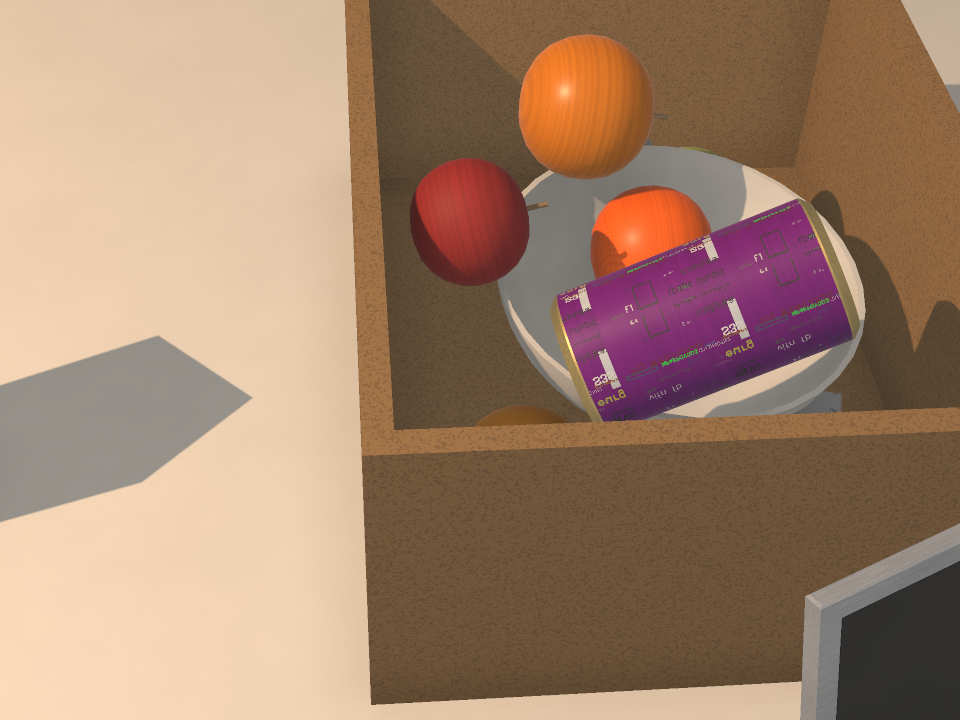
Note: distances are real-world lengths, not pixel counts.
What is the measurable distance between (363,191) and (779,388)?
0.798 feet

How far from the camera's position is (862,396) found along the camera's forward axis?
33.58 inches

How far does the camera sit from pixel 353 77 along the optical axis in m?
0.767

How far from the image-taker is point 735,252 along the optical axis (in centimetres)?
65.1

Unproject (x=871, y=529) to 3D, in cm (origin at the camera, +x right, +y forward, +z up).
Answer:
(16.4, 64.5, -7.1)

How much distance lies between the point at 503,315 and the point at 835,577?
11.46 inches

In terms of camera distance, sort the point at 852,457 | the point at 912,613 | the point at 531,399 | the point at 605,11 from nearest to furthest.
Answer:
the point at 912,613 → the point at 852,457 → the point at 531,399 → the point at 605,11

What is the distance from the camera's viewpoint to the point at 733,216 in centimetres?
84.1

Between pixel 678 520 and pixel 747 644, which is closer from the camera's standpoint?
pixel 678 520

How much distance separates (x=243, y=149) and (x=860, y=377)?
0.419 m

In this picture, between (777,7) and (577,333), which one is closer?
(577,333)

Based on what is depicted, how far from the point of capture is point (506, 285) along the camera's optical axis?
2.545ft

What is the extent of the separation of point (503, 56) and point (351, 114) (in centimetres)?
20.5

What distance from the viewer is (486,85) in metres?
0.937

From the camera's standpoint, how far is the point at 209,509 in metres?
0.785

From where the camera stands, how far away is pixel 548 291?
2.690 ft

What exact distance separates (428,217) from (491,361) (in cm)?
16.4

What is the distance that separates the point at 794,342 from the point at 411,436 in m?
0.174

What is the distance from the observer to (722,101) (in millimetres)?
960

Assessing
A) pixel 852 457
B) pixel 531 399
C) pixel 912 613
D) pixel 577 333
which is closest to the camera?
pixel 912 613

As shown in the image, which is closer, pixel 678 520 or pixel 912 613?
pixel 912 613

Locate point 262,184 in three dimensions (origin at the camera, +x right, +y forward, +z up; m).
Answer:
(-0.138, 0.977, 0.111)

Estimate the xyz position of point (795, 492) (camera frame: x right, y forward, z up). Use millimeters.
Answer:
(128, 623, -54)
